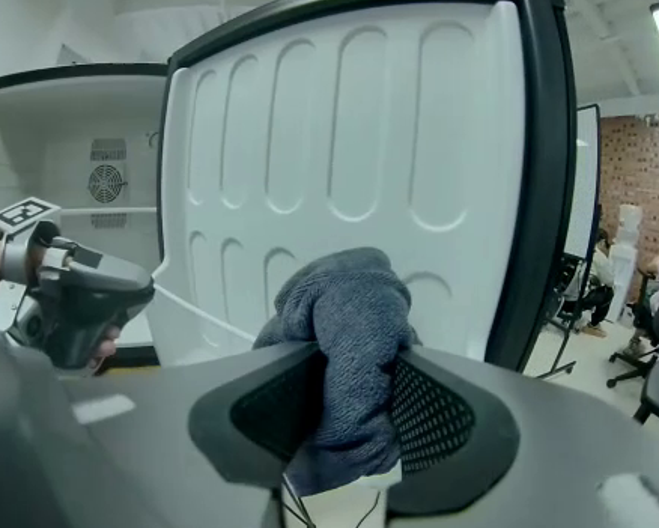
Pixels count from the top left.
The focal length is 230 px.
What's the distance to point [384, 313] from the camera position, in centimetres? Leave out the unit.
9.7

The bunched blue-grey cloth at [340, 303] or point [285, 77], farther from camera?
point [285, 77]

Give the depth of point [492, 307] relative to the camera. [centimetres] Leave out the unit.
11.8

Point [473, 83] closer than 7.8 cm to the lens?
No.

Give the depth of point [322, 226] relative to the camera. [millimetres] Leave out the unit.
173

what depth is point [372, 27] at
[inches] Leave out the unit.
4.4

